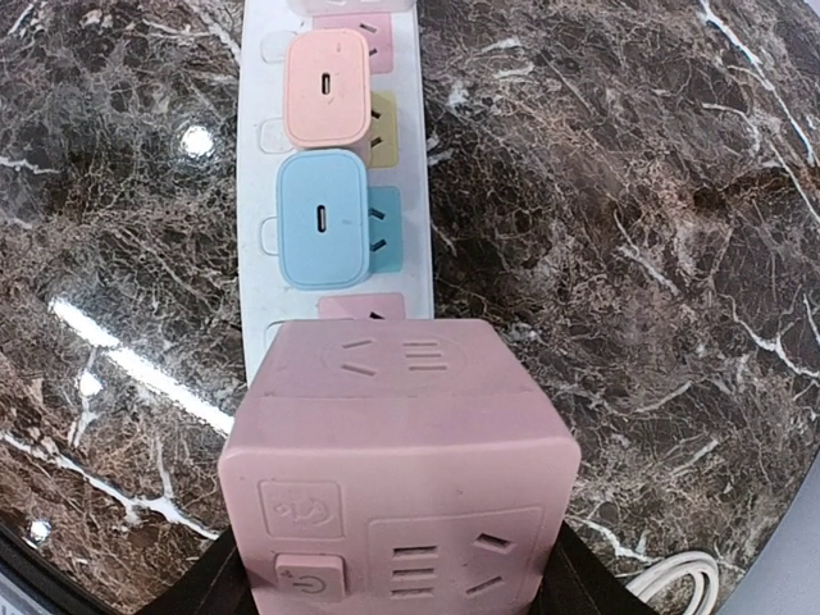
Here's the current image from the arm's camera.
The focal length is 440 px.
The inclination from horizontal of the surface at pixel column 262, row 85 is 3°.
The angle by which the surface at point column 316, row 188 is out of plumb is 86°.
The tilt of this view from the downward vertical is 7°.
